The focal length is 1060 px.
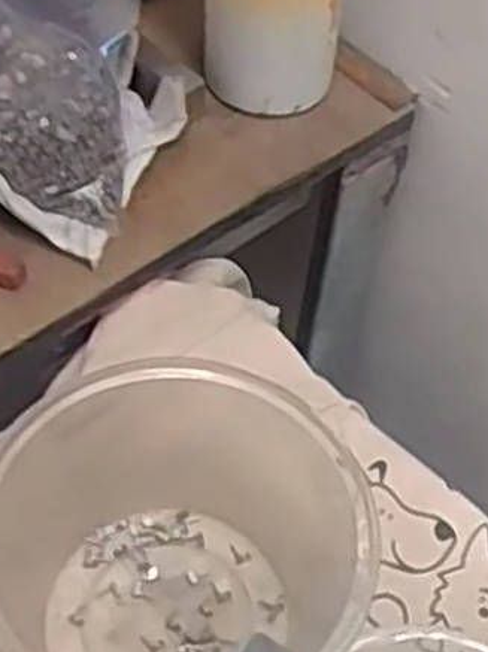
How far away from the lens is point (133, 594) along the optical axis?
44.3 cm

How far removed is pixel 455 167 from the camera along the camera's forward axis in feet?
1.94

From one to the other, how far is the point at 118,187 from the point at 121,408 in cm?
11.4

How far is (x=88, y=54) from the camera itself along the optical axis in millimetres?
514

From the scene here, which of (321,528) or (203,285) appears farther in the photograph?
(203,285)

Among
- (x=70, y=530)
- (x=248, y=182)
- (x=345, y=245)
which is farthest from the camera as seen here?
(x=345, y=245)

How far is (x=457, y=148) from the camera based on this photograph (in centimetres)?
58.2

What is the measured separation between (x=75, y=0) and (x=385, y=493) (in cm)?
29.0

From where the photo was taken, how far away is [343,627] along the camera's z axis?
0.37m

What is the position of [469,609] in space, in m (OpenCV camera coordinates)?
(0.096, 0.120, 0.451)

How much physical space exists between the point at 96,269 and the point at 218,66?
0.13 m

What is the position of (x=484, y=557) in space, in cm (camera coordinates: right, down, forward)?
(10.5, 10.1, 46.3)

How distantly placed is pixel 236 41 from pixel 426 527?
25.6 cm

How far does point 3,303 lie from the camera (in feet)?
1.58

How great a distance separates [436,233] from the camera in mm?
638

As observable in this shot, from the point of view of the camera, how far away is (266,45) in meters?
0.54

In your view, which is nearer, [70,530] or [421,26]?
[70,530]

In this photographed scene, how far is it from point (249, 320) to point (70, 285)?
0.10 meters

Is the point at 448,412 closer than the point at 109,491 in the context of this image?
No

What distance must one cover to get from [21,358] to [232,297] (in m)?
0.12

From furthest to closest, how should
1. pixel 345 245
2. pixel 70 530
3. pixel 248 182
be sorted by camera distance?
pixel 345 245 > pixel 248 182 > pixel 70 530

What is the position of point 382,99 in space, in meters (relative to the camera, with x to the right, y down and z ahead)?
(0.077, -0.126, 0.583)

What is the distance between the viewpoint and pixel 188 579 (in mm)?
450
